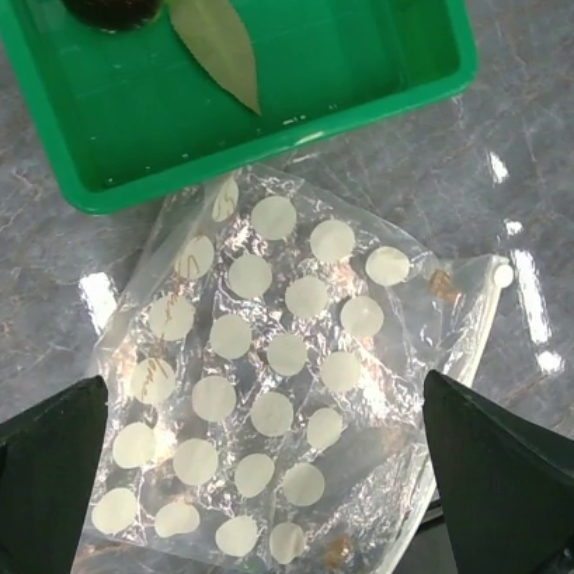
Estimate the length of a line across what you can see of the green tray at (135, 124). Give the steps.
Actual size ~ 23.0 cm
Edge pixels: (24, 96), (448, 96)
Size in pixels = 448 - 24 = 424 px
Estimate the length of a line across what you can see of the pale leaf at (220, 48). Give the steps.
Actual size ~ 3.7 cm
Edge pixels: (200, 64), (246, 29)
Size in pixels = sqrt((246 - 200)**2 + (64 - 29)**2) = 58 px
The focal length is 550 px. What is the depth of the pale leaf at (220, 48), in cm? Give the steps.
Depth = focal length * actual size / size in pixels = 550 * 3.7 / 58 = 35.1 cm
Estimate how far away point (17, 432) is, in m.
0.099
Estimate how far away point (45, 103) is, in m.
0.276
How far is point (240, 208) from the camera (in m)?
0.359
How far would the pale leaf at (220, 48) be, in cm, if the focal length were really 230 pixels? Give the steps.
Depth = focal length * actual size / size in pixels = 230 * 3.7 / 58 = 14.7 cm
